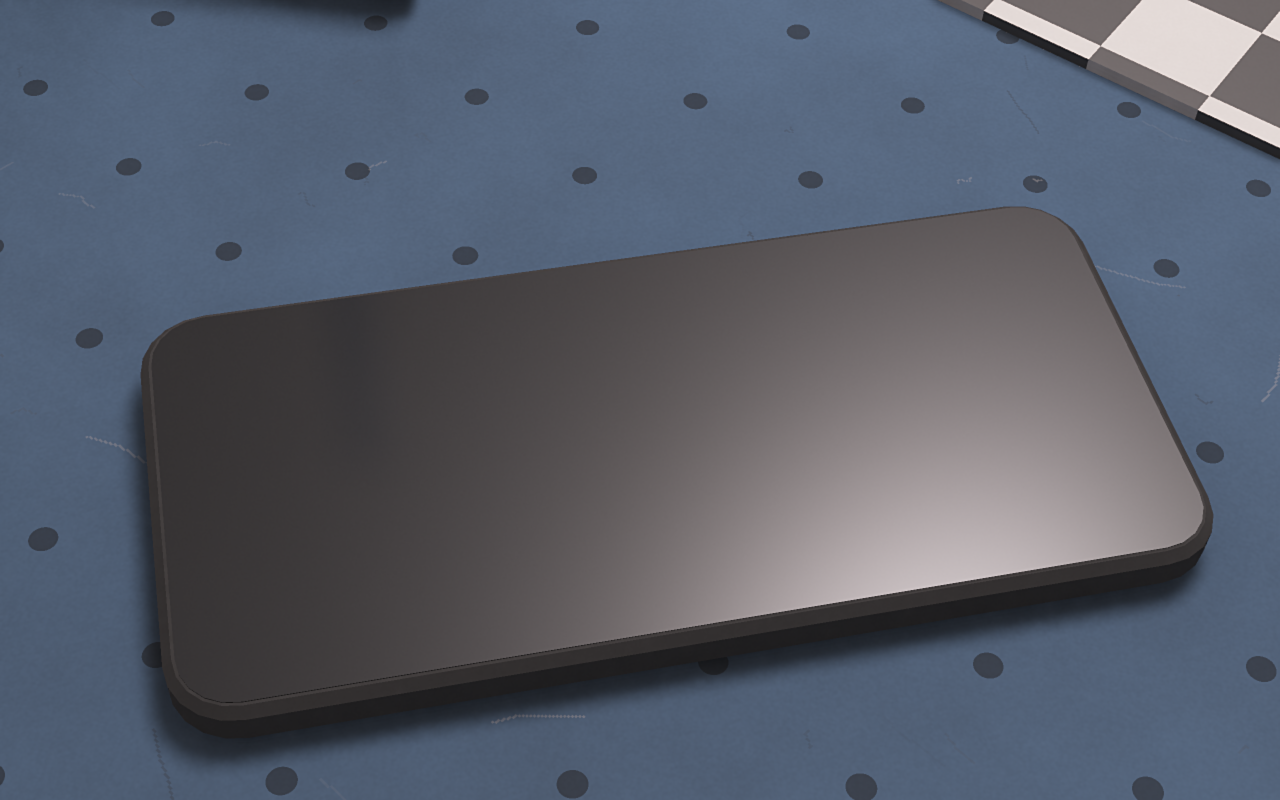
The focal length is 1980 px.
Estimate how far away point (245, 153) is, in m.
0.362
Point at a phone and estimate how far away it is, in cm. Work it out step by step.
Pixel: (647, 466)
Edge pixels: (153, 538), (1147, 373)
Size in the image = √((1147 - 153)² + (538 - 373)²) = 1008 px
Real size ≈ 16.0 cm
Distance from the camera = focal length · real size / size in the image = 1980 · 16.0 / 1008 = 31.4 cm
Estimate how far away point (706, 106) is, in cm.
37.3
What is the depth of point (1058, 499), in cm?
30.7
